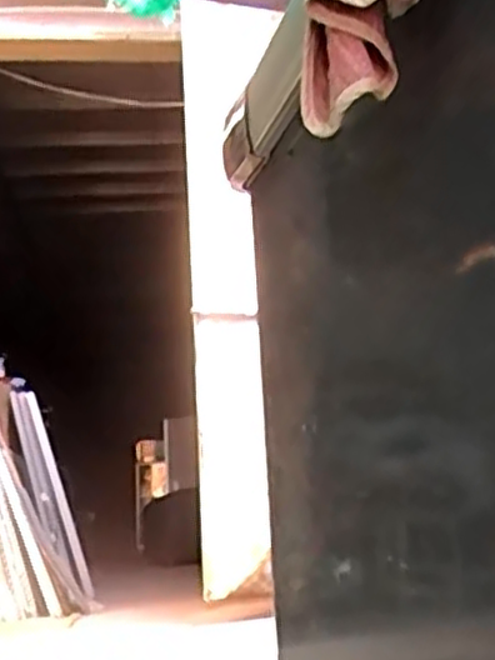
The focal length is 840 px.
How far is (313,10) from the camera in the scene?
432mm

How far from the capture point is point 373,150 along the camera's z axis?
55.4 cm

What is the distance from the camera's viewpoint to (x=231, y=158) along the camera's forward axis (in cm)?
79.2

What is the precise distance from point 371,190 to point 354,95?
0.516 feet

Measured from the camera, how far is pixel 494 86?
1.450 feet

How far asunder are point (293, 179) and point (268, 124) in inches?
2.17

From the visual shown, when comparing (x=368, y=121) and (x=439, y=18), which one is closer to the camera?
(x=439, y=18)

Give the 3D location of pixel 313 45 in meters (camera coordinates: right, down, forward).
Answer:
(0.037, -0.159, 0.455)

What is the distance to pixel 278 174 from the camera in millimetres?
724

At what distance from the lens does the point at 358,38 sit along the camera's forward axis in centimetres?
43.3

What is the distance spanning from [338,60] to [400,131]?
105 millimetres

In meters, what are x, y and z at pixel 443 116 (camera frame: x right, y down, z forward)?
(0.117, -0.127, 0.487)

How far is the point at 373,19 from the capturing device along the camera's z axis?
0.43 metres

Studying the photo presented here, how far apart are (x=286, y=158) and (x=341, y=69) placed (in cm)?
26.7

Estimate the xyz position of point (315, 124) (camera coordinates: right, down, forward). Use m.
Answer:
(0.038, -0.114, 0.456)

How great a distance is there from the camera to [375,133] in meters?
0.54

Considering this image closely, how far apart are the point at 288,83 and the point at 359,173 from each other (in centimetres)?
11.4

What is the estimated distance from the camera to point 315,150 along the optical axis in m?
0.64

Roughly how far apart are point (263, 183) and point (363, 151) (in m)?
0.22
